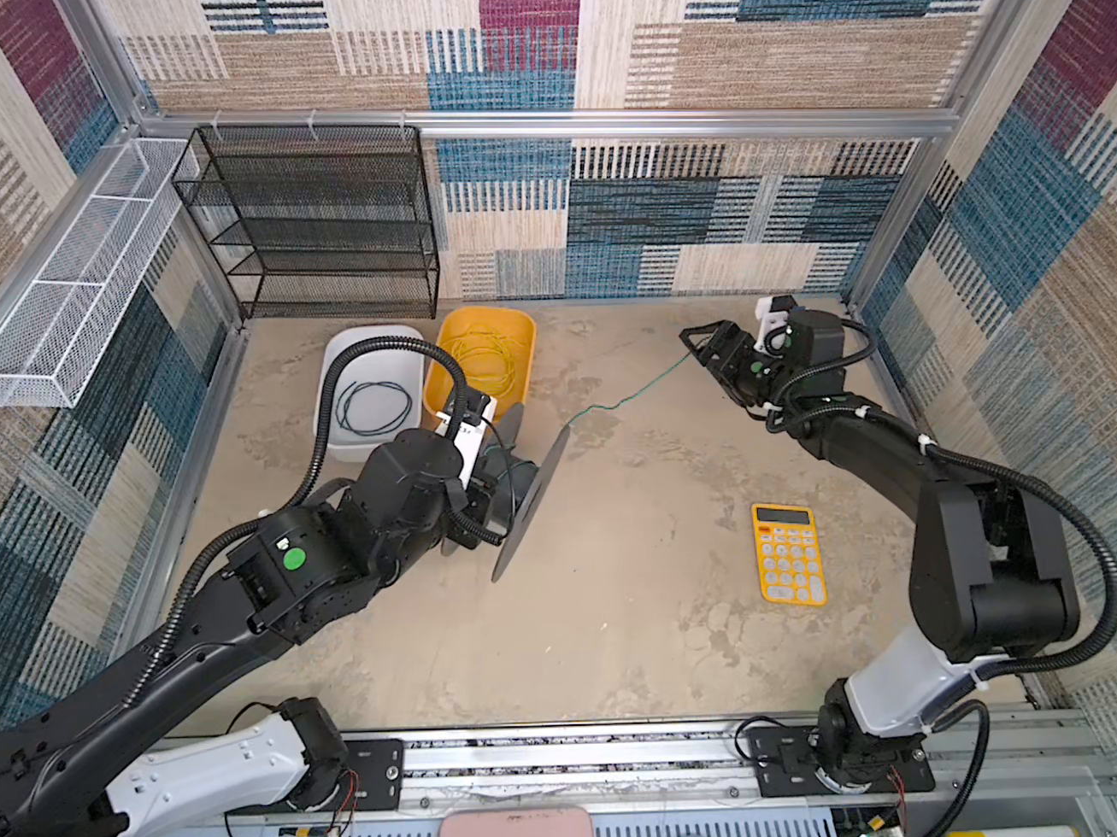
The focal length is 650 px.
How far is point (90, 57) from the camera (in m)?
0.864
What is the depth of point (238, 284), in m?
1.223
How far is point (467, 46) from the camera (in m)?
0.903
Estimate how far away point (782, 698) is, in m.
0.800
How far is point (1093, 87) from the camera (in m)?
0.753
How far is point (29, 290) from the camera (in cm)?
70.6
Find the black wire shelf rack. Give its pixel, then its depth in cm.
(310, 221), 112.3 cm
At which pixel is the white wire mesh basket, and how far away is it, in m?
(46, 350), 0.716 m
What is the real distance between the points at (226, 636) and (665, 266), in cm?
100.5
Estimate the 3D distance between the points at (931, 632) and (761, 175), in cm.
79.0
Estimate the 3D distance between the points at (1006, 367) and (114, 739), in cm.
107.7
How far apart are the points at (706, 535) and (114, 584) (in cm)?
82.7
